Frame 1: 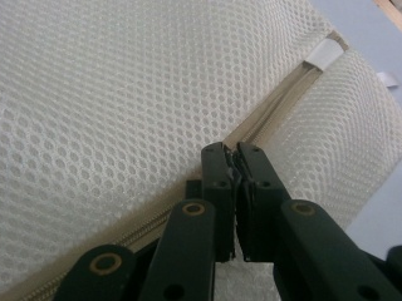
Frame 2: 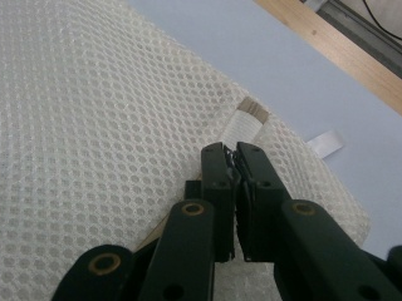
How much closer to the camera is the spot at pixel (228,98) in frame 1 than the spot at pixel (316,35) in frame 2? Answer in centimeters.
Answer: 6.6
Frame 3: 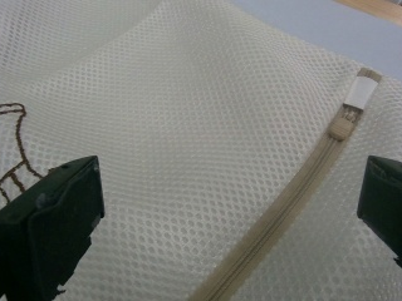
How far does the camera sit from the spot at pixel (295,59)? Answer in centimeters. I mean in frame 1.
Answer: 14.5
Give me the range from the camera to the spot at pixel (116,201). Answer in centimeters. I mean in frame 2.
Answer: 8.2
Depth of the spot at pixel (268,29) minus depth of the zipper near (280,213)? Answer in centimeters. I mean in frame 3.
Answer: 6.3
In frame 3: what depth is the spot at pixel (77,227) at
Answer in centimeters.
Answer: 7.7
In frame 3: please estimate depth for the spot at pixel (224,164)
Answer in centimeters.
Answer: 15.0
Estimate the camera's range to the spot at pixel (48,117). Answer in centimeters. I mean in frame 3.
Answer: 16.6
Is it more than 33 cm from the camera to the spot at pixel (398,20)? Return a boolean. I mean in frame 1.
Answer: false
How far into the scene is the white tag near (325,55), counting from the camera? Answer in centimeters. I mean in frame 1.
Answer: 15.3
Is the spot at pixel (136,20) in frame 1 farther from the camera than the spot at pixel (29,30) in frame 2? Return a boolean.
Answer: true
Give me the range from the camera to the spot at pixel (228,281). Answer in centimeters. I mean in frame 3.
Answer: 12.2
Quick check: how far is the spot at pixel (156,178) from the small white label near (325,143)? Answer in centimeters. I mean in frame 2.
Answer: 9.2
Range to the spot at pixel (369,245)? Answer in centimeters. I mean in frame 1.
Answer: 13.4
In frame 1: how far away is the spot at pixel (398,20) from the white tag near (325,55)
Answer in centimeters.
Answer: 13.4
